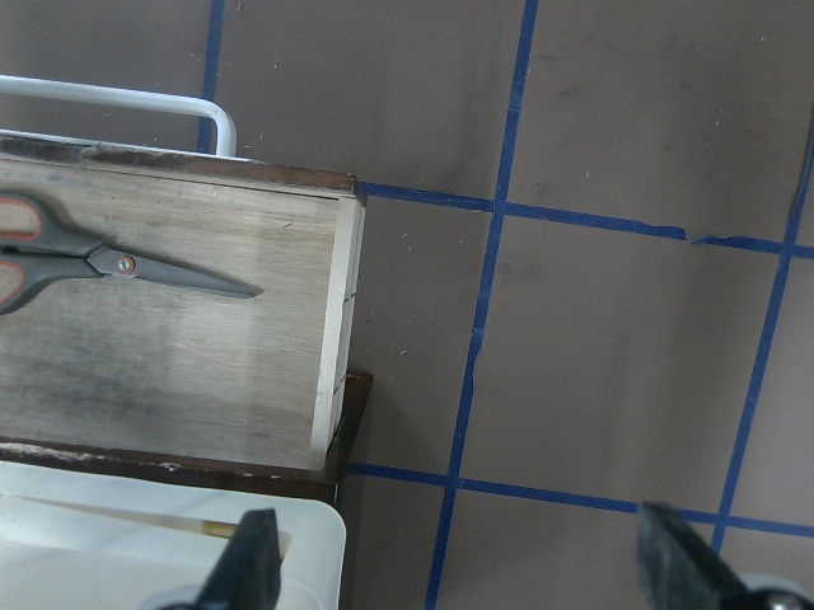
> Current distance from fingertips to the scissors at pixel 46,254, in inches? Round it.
13 in
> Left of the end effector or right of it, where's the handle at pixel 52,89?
Left
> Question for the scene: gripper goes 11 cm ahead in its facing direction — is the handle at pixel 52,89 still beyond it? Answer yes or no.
Yes
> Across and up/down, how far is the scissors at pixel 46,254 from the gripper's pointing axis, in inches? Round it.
Left 9 in; up 3 in
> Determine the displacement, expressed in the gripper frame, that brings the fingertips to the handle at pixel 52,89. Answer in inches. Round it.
Left 9 in; up 6 in; forward 7 in
